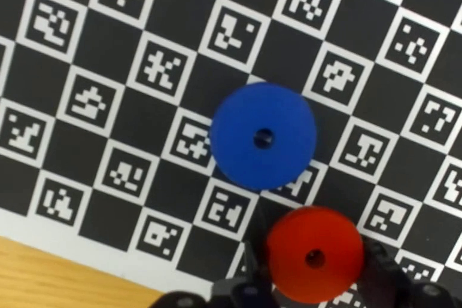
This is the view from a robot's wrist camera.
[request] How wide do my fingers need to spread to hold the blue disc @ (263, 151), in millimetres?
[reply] 37 millimetres
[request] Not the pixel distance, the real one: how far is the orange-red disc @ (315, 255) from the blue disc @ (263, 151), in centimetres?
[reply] 4.6 centimetres
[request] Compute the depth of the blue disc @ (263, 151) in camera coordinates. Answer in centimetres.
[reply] 15.4 centimetres
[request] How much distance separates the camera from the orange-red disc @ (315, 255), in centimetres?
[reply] 16.9 centimetres
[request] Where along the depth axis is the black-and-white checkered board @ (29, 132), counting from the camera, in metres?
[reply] 0.162 metres
